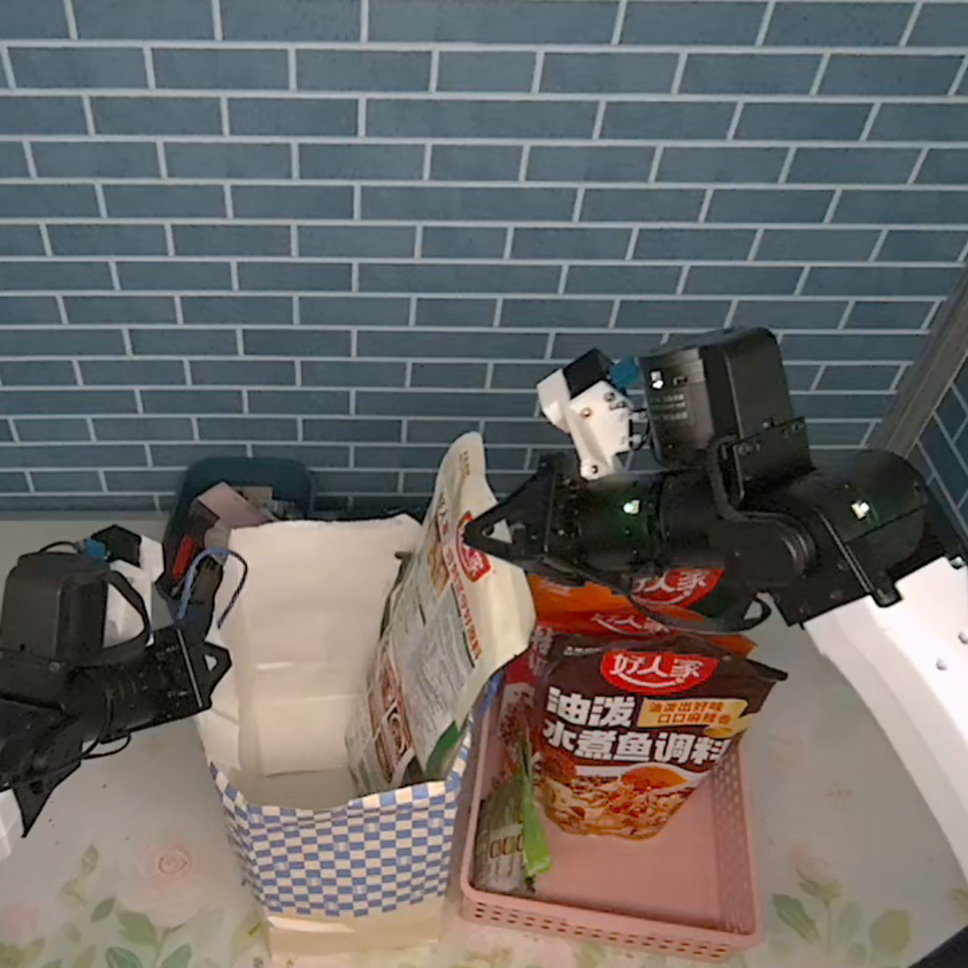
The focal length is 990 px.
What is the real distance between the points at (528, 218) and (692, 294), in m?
0.202
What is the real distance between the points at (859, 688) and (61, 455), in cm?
97.1
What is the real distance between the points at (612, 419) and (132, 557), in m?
0.353
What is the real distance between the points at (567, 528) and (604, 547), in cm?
2.5
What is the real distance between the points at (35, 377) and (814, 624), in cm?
90.4
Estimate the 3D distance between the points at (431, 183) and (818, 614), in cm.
63.9
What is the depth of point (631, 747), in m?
0.875
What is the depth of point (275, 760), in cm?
102.1
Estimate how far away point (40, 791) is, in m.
0.571
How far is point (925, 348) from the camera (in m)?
1.083
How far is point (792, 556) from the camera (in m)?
0.461
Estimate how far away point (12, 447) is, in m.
1.191
